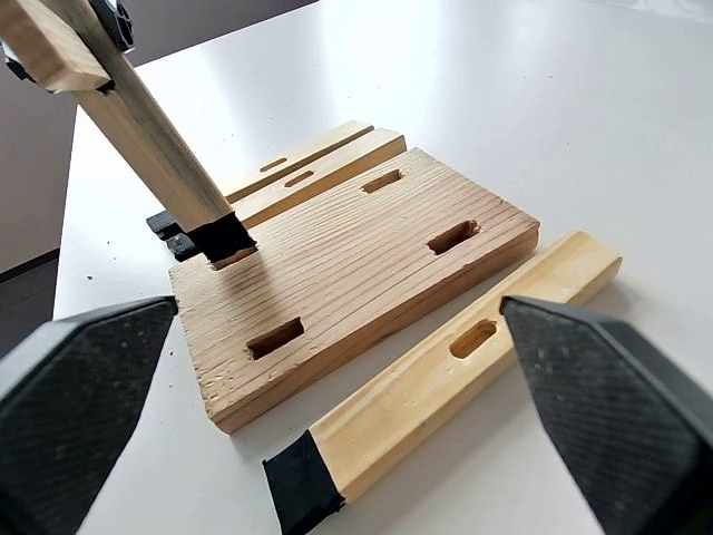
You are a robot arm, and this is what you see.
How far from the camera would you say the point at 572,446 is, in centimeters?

6.7cm.

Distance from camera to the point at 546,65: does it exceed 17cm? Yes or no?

Yes.

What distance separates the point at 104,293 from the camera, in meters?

0.288m.

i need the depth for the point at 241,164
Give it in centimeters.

37.5cm.

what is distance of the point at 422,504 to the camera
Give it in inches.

6.2in.

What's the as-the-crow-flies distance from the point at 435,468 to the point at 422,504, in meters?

0.016m.

